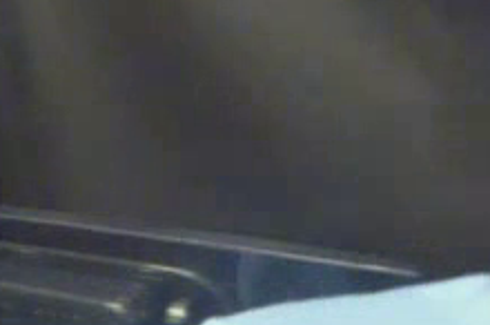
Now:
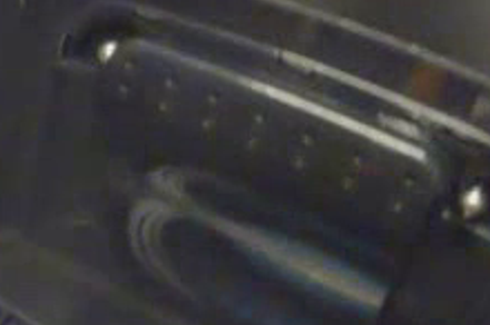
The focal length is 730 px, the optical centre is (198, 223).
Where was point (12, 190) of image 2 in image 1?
out of view
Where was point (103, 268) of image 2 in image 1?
out of view
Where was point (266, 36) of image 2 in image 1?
out of view
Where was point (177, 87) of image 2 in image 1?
out of view
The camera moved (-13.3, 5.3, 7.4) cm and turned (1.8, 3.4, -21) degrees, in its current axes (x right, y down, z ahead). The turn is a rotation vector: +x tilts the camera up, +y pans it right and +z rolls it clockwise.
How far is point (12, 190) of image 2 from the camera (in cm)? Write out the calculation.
Same point in image 1: out of view, so can't triangulate
Estimated depth ≈ 32.5 cm
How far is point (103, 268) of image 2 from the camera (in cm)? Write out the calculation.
Same point in image 1: out of view, so can't triangulate
Estimated depth ≈ 32.2 cm
